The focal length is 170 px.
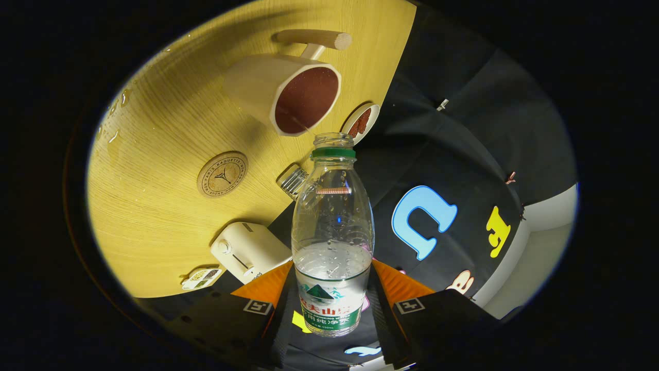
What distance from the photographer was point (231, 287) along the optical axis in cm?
59.5

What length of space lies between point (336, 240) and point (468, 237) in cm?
92.4

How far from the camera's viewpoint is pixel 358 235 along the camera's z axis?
0.328 feet

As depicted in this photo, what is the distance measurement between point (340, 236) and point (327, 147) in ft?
0.209

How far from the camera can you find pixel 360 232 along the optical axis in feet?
0.331

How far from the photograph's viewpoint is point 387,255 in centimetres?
63.4

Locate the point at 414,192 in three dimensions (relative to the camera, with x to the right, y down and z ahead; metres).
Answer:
(0.355, 0.004, 0.691)

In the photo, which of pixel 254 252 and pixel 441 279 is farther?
pixel 441 279

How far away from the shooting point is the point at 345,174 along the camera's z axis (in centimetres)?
10.6

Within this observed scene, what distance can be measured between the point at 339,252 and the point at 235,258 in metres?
0.316

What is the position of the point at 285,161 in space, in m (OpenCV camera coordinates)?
(-0.110, -0.080, 0.367)

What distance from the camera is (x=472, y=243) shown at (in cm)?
63.6

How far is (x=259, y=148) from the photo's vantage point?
258mm

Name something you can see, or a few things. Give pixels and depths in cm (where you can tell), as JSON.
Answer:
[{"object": "cream toaster-like box", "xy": [249, 251], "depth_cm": 29.9}, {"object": "small dish", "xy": [360, 122]}, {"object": "cream cup", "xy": [288, 95]}, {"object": "small glass jar", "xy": [292, 180]}, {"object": "round cork coaster", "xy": [222, 174], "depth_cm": 21.8}, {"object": "small packet", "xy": [202, 278]}]

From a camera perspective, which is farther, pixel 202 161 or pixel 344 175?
pixel 202 161

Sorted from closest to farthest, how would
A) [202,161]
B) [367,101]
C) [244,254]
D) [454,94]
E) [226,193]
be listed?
[202,161], [226,193], [244,254], [367,101], [454,94]

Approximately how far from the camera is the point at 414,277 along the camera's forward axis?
0.610 meters

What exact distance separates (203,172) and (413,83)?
1.047 metres
